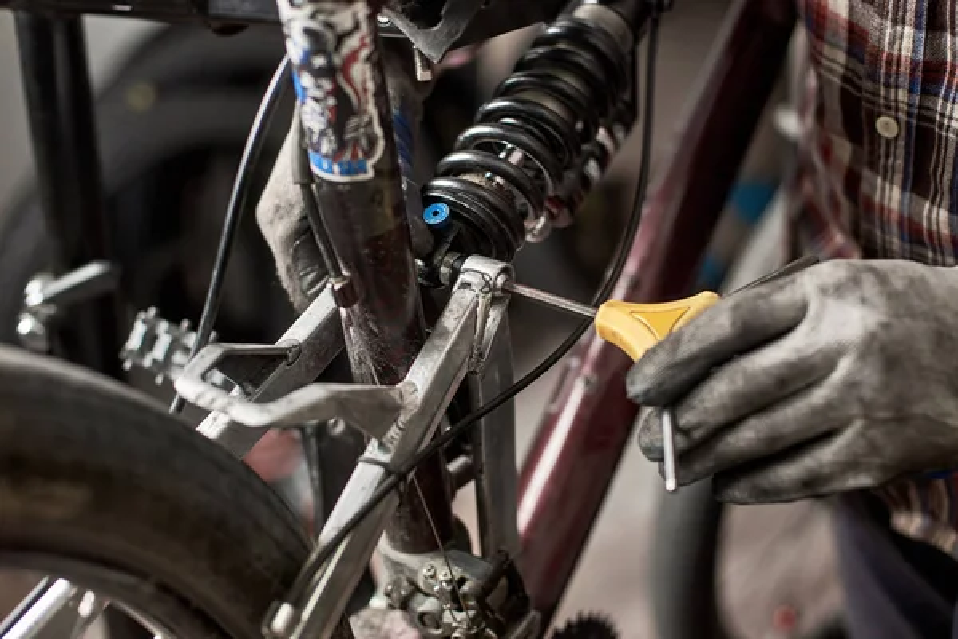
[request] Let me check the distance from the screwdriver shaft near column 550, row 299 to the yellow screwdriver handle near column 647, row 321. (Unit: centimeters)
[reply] 4.7 centimeters
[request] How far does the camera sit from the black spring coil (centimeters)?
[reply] 81.5 centimeters
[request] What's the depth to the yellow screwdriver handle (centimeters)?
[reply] 72.7 centimeters
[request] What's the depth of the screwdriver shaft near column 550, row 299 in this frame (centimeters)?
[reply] 73.7 centimeters
